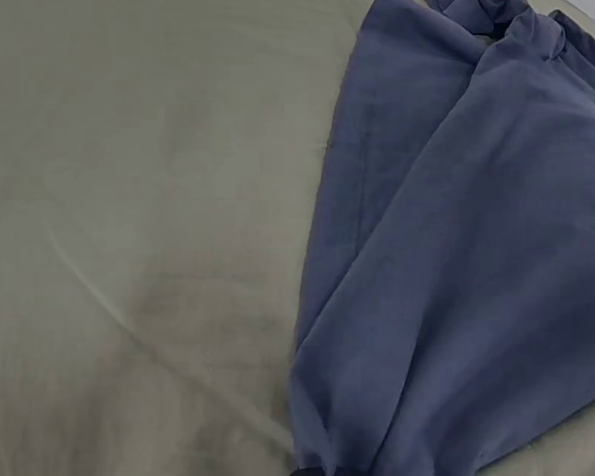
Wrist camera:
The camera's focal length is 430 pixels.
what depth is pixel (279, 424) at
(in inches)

5 inches

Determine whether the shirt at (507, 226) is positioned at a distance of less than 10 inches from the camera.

yep

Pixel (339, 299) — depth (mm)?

146 millimeters

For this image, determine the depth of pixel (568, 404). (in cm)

13 centimeters

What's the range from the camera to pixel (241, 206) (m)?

0.17 meters

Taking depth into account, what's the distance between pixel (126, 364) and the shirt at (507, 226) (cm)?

17 centimeters

